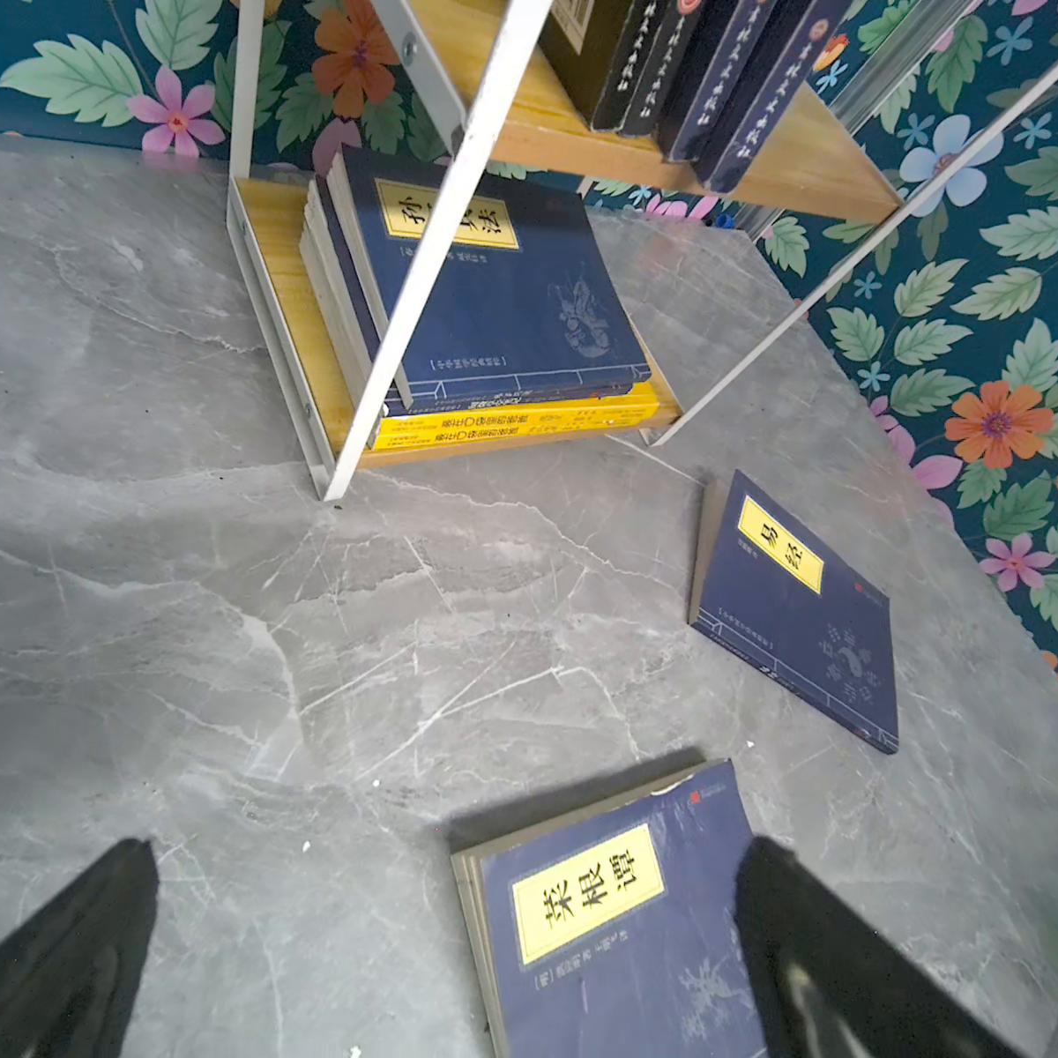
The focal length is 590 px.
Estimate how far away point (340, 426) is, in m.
0.317
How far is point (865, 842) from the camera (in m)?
0.393
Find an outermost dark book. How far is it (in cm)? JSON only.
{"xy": [786, 46], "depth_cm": 17.9}
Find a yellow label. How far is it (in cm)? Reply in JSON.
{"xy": [599, 883], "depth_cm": 29.1}
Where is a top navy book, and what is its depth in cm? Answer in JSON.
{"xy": [522, 324], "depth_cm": 33.6}
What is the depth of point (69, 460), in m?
0.290
